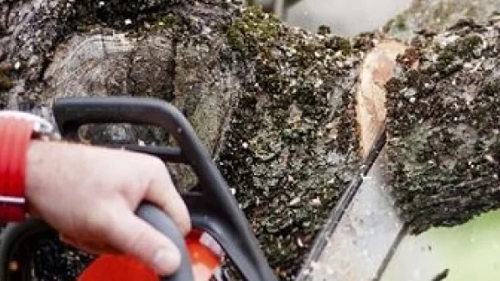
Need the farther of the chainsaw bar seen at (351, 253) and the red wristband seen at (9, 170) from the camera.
the chainsaw bar

